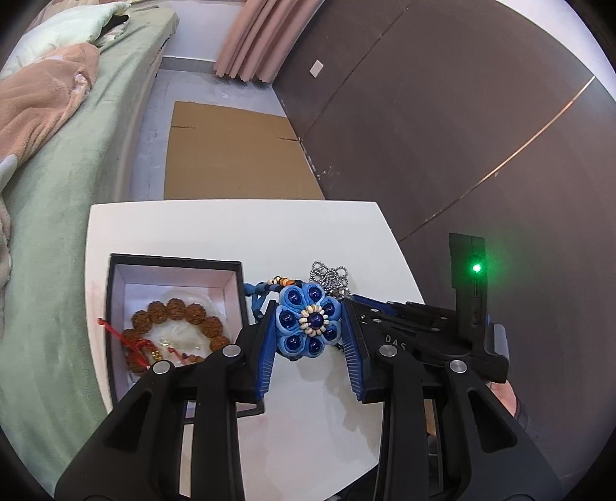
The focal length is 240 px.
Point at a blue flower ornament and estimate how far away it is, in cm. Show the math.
Position in the image: (307, 315)
Edge pixels: (308, 283), (308, 357)
Size in the image = 357 - 283 = 74 px
True size: about 3.7 cm
Depth = focal length * true size / size in the image = 240 * 3.7 / 74 = 12.0 cm
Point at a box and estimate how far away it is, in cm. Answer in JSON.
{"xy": [138, 280], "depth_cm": 16.4}
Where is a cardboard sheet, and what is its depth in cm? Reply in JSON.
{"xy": [223, 152], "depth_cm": 92.0}
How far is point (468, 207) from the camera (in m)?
0.58
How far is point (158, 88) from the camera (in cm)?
90.9
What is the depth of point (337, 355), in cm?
24.7
